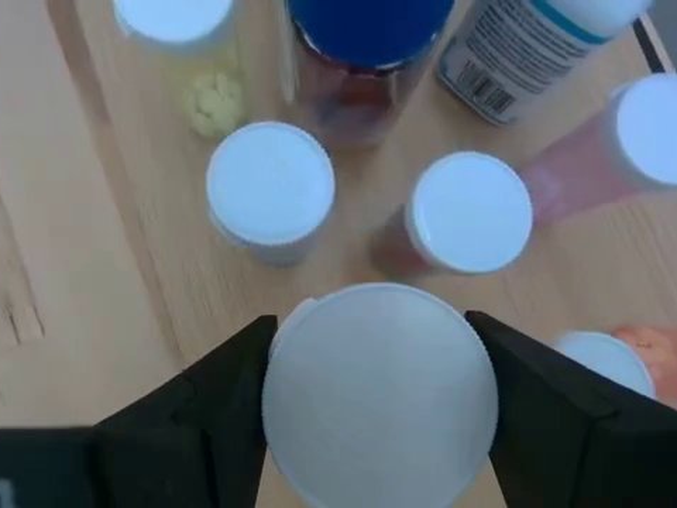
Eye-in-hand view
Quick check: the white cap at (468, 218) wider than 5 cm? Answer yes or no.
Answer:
No.
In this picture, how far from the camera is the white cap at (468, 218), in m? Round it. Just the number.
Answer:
0.10
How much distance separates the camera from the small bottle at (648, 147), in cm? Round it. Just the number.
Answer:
10
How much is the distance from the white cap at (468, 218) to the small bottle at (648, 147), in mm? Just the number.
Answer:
45
